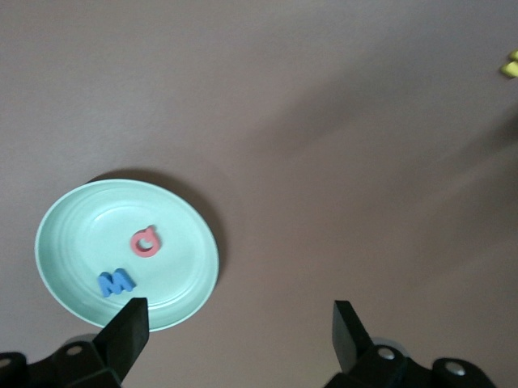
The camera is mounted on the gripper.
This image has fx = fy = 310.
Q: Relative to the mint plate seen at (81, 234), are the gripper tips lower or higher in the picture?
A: lower
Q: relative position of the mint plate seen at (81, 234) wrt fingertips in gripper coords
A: 19.7 centimetres to the left / 0.3 centimetres up / 19.4 centimetres forward
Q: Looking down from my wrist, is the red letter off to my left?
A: yes
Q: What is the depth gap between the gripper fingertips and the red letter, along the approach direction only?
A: 19.8 centimetres
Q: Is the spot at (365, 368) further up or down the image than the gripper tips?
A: down
